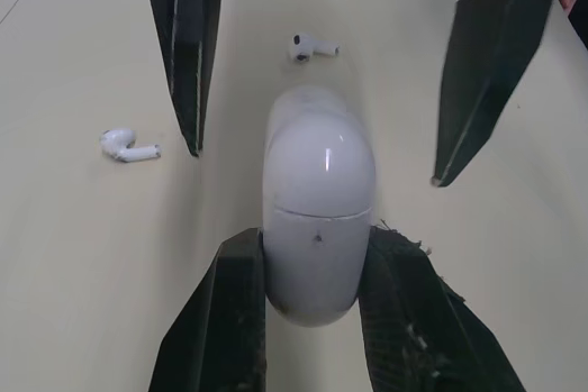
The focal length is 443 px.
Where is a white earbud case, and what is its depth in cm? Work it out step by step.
Location: (317, 213)
Opposite edges: (262, 206), (372, 206)
Size in the image = 372 - 262 = 110 px
Physical size ≈ 2.0 cm
Depth = focal length × physical size / size in the image = 443 × 2.0 / 110 = 8.1 cm
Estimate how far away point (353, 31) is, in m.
0.28
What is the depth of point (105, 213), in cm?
20.6
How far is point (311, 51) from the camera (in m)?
0.26
